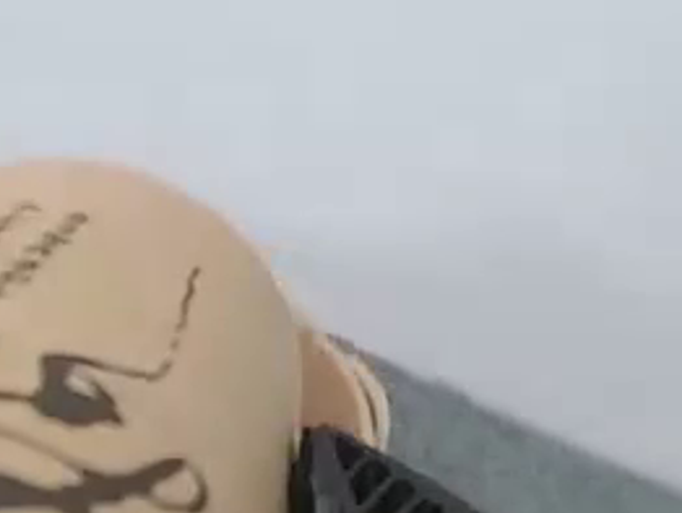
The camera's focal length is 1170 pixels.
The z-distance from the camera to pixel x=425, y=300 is 47 centimetres.
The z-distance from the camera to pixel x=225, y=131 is 46 centimetres.
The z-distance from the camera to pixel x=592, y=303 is 44 centimetres.
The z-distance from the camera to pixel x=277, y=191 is 46 centimetres.
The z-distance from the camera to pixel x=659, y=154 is 40 centimetres.
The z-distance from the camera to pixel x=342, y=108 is 43 centimetres.
